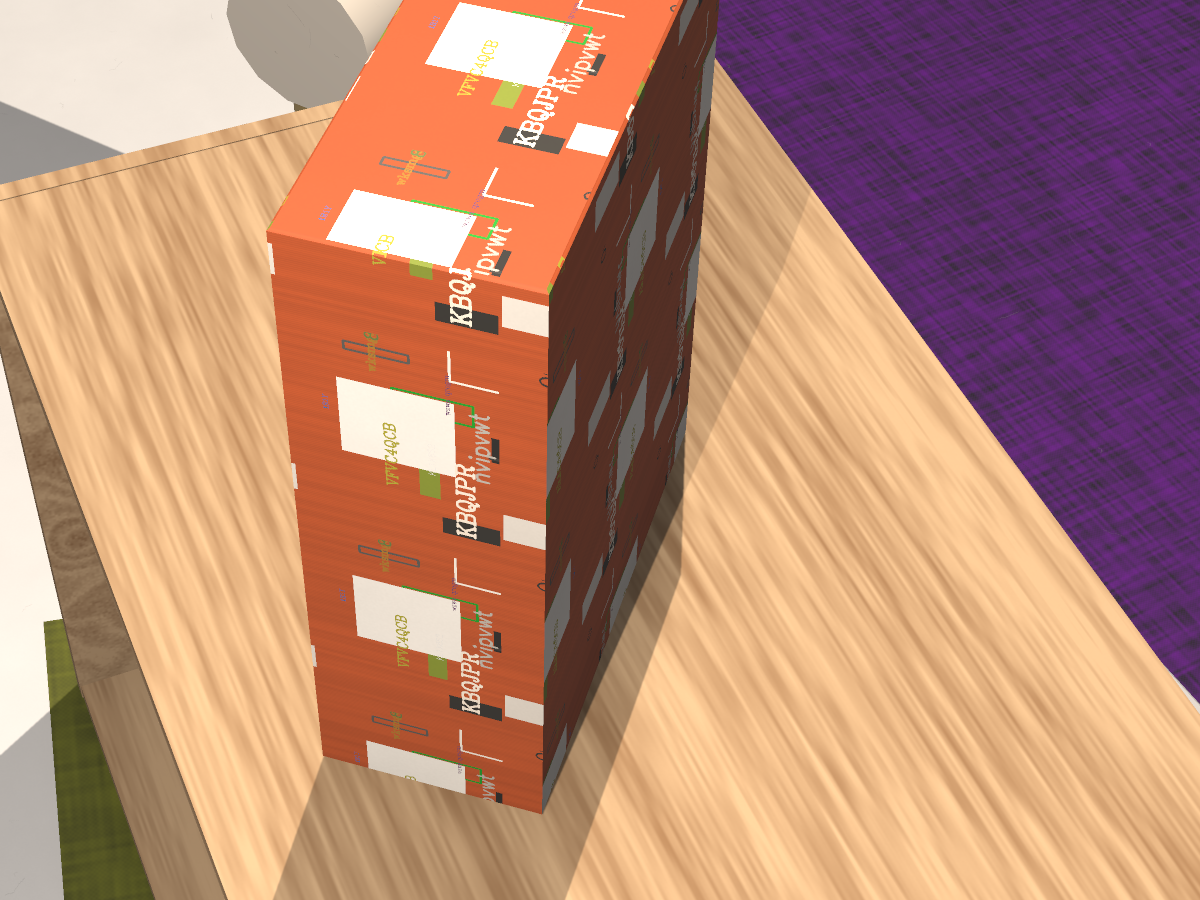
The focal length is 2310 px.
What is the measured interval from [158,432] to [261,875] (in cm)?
17.4

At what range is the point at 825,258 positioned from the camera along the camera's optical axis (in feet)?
2.69

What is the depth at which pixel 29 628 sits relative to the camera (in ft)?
3.50

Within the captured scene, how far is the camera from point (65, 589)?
98.5cm

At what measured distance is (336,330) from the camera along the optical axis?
21.08 inches

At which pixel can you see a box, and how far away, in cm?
(489,369), 53.0 cm

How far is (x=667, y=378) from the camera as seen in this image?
2.283ft

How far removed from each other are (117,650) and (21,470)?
0.15m

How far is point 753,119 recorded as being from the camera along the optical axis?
86.9 centimetres

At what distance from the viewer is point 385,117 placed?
0.55 metres

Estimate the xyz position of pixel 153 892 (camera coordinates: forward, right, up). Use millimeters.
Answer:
(964, -186, -184)

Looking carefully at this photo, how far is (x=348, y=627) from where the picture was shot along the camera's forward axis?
619 mm

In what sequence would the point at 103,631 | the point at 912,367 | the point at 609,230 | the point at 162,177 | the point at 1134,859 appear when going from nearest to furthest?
the point at 609,230, the point at 1134,859, the point at 912,367, the point at 162,177, the point at 103,631

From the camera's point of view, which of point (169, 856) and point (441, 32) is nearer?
point (441, 32)

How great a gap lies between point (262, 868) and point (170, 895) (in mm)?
337

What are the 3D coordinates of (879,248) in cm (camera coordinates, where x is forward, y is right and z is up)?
(222.4, 26.8, 19.4)

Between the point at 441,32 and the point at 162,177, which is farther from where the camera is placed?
the point at 162,177

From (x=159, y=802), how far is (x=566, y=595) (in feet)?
1.43
